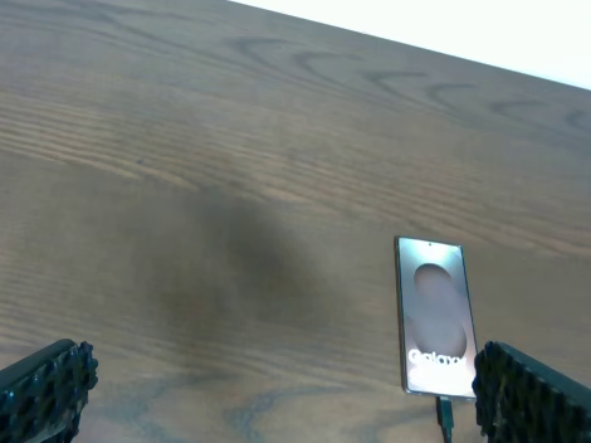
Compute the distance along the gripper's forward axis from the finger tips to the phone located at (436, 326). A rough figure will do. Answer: ~25 cm
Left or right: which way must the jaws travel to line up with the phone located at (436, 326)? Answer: right
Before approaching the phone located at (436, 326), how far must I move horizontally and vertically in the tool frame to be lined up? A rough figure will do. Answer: right: 15 cm, then down: 20 cm
